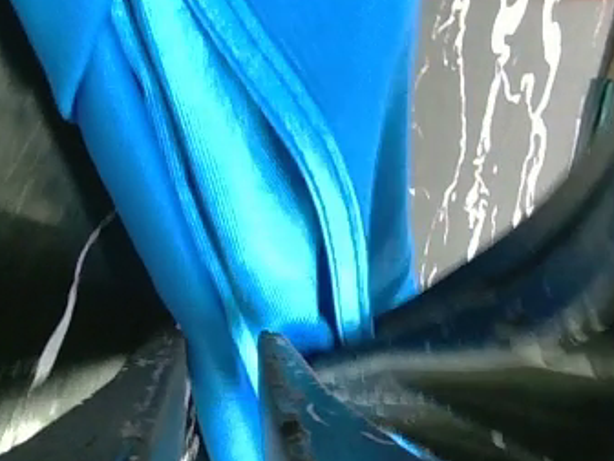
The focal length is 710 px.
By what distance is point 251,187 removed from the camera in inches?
5.50

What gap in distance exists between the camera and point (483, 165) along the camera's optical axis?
264 millimetres

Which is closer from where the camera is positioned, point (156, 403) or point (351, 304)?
point (156, 403)

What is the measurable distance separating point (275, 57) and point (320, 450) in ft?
0.256

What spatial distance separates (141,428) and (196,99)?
0.198 ft

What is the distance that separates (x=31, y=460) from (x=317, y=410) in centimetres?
3.9

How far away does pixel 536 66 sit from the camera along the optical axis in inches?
10.91

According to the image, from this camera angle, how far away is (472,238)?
27.6cm

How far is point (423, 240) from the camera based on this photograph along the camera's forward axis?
24.2cm

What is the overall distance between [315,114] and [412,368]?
58mm

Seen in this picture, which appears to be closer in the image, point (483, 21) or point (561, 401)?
point (561, 401)

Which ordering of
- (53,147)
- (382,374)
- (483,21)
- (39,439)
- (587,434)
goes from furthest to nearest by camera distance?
(483,21)
(382,374)
(587,434)
(53,147)
(39,439)

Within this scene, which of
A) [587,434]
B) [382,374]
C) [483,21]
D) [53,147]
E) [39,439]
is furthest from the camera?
[483,21]

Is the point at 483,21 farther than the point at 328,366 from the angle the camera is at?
Yes

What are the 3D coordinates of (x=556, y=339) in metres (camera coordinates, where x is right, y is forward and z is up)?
(0.040, 0.119, -0.018)

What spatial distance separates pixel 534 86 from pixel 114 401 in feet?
0.753

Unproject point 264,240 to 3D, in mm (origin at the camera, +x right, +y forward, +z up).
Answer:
(-9, 146, -2)

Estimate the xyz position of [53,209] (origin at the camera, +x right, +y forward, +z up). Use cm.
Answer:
(-4.4, 11.9, 0.4)

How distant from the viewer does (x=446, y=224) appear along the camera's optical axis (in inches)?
10.00

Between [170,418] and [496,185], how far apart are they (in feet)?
0.662

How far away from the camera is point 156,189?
126 millimetres

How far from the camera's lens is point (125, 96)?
0.382 feet

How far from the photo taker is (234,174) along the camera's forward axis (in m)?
0.136
